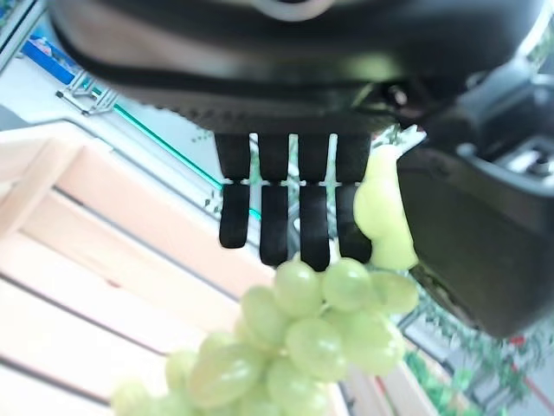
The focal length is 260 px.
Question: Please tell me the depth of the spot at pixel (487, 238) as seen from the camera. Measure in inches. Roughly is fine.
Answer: 3 inches

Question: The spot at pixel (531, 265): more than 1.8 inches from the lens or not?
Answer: Yep

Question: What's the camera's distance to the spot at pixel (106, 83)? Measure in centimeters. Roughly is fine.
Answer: 5 centimeters

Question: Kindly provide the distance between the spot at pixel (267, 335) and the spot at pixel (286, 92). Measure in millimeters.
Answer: 68 millimeters

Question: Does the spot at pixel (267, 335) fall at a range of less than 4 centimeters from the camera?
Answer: Nope

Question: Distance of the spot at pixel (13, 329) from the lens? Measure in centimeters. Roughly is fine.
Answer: 22 centimeters

